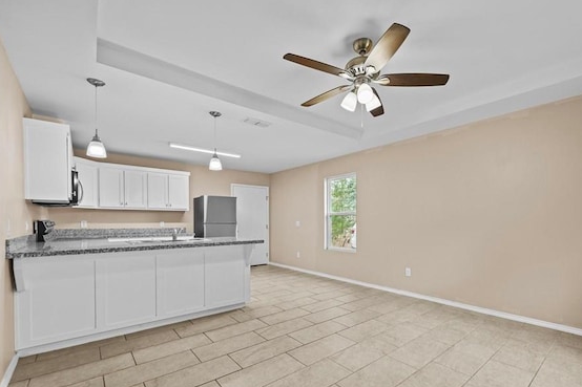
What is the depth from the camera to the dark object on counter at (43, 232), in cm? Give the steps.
Edges: (43, 219), (43, 242)
Actual size parallel to the image plane ≈ 25.7 cm
Size in the image = 242 − 219 = 23 px
Focal length ≈ 290 px
Depth = focal length × actual size ÷ size in the image = 290 × 25.7 ÷ 23 = 324.0 cm
